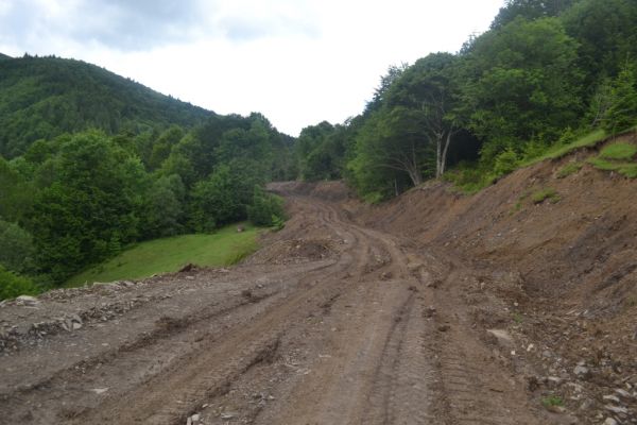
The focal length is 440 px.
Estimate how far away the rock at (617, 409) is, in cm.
610.4
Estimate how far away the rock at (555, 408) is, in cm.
618.0
